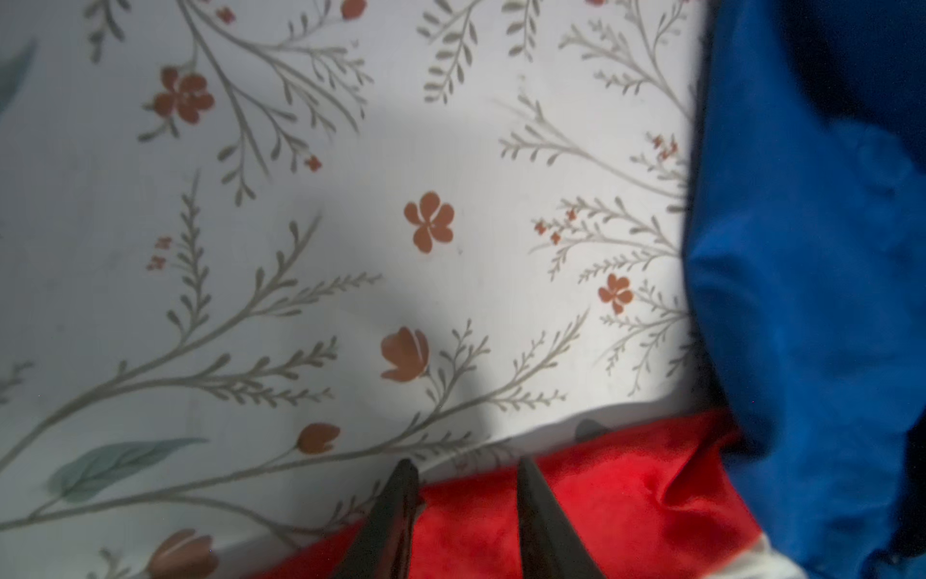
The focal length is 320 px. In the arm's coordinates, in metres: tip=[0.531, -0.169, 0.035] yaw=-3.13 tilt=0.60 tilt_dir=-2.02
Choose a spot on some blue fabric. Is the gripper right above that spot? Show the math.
Blue fabric: at (805, 244)
Where the gripper would land: (454, 457)
Gap right in the image: about 0.123 m
Gap up in the image: about 0.067 m
Image right, in the arm's axes = (cos(yaw), sin(yaw)) = (cos(-3.13), sin(-3.13)) = (-1.000, -0.012)
Image up, in the arm's axes = (-sin(yaw), cos(yaw)) = (0.012, -1.000)
Move = gap right * image right + gap up * image up = 0.123 * (-1.000, -0.012) + 0.067 * (0.012, -1.000) = (-0.122, -0.068) m
Target = tip + move = (0.531, -0.169) + (-0.122, -0.068) = (0.409, -0.237) m
Distance to move = sqrt((-0.122)^2 + (-0.068)^2) = 0.140 m
Lined up (within 0.02 m)? 0.140 >= 0.02, so no
